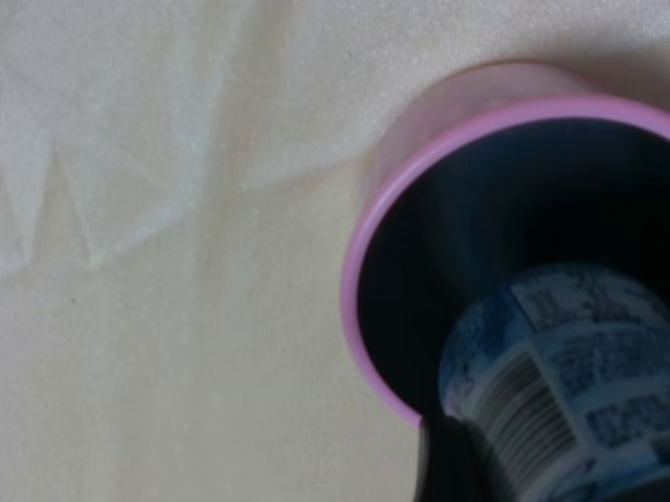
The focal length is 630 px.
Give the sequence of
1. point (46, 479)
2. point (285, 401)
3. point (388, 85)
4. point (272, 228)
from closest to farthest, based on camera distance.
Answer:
point (388, 85)
point (272, 228)
point (285, 401)
point (46, 479)

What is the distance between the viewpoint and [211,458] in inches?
9.44

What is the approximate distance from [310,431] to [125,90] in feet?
0.43

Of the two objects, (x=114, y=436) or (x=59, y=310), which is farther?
(x=114, y=436)

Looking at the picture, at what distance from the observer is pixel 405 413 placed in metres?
0.15

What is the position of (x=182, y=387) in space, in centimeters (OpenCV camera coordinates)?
(-5.6, 4.7, 22.6)

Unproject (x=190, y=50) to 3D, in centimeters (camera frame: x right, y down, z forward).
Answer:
(-4.1, -5.6, 17.5)

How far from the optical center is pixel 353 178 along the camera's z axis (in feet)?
0.62

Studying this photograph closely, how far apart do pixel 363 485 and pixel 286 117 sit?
142mm

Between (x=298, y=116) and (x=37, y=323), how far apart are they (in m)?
0.12

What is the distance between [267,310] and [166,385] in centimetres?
4.9

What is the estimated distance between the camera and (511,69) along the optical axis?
16.4cm

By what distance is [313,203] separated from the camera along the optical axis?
19.2 cm

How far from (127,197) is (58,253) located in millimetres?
32

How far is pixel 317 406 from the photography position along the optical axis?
22.6 centimetres

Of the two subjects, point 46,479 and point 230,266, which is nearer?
point 230,266

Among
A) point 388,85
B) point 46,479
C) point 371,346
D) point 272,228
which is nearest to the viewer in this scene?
point 371,346

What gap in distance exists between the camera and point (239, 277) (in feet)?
0.67

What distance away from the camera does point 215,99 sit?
0.18 m

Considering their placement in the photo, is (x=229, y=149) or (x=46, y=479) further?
(x=46, y=479)

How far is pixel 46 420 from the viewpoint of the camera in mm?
236

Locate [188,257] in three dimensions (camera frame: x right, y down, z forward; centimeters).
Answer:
(-4.8, 0.1, 20.3)
